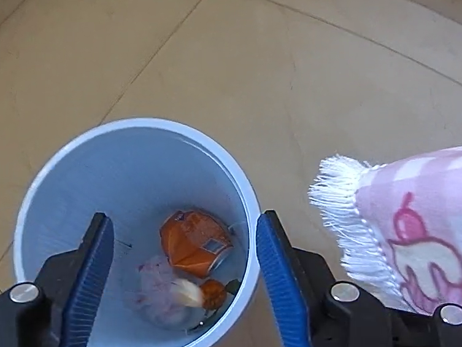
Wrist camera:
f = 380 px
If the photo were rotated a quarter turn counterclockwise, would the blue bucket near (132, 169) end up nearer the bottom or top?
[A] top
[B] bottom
[B]

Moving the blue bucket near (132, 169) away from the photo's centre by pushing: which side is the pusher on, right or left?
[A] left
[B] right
[B]

